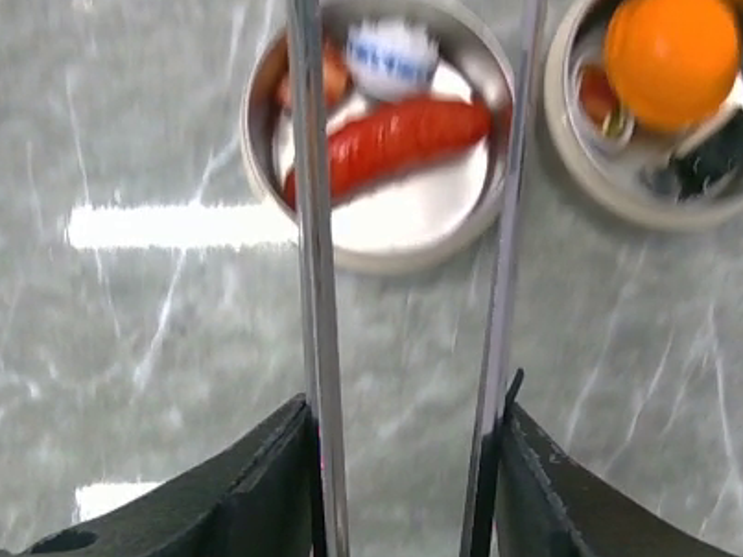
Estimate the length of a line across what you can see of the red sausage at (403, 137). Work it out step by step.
Physical size ≈ 2.8 cm
Edges: (391, 104), (415, 166)
Size in the image = √((415 - 391)² + (166 - 104)²) = 66 px
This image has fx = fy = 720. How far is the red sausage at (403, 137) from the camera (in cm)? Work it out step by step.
Depth = focal length × physical size / size in the image = 720 × 2.8 / 66 = 30.5 cm
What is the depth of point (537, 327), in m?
0.346
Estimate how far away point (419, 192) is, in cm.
33.6
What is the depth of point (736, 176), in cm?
31.0
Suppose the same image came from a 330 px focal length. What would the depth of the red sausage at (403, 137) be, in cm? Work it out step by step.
Depth = focal length × physical size / size in the image = 330 × 2.8 / 66 = 14.0 cm
